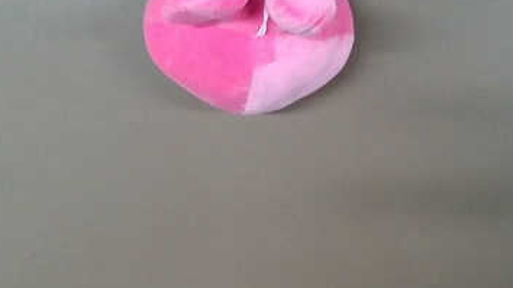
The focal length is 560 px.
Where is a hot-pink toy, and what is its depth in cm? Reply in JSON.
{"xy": [248, 25], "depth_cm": 42.0}
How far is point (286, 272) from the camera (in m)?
0.61
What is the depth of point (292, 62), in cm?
45.2
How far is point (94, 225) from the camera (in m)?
0.62
